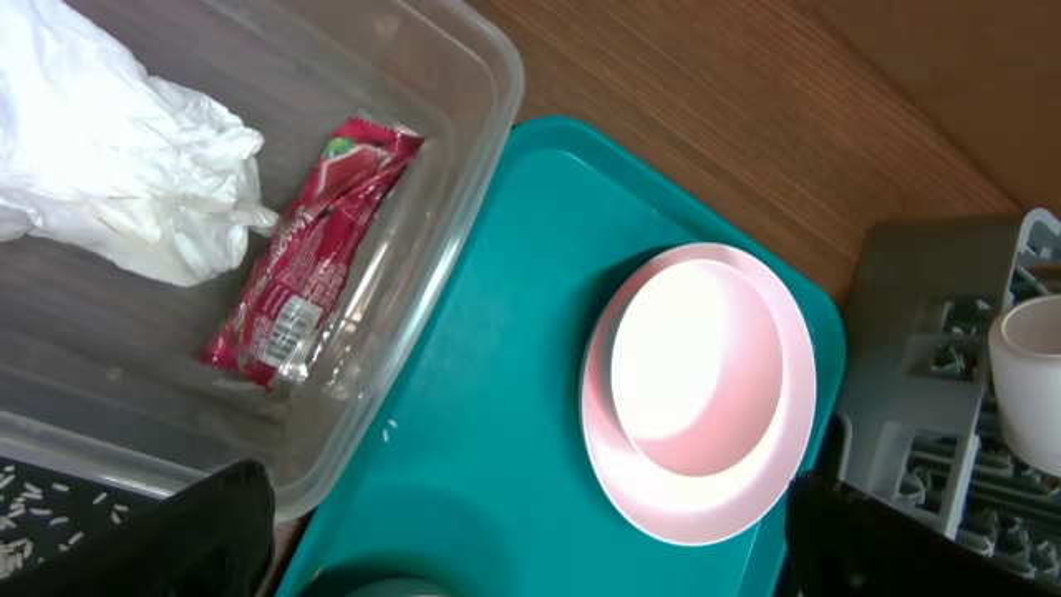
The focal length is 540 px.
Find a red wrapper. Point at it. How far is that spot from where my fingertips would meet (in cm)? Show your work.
Where the fingertips would meet: at (526, 491), depth ≈ 9.5 cm
Red wrapper: at (307, 249), depth ≈ 24.4 cm
Forward = object depth − fingertip depth = 24.4 − 9.5 = 14.9 cm
Right of the fingertips ≈ -10.1 cm
Down from the fingertips ≈ -5.7 cm
Distance = √(forward² + right² + down²) = √(14.9² + (-10.1)² + (-5.7)²) = 18.9 cm
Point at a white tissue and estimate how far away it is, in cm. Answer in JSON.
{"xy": [116, 166], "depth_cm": 20.3}
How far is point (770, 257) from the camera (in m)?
0.370
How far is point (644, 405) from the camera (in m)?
0.334
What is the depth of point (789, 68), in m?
0.404
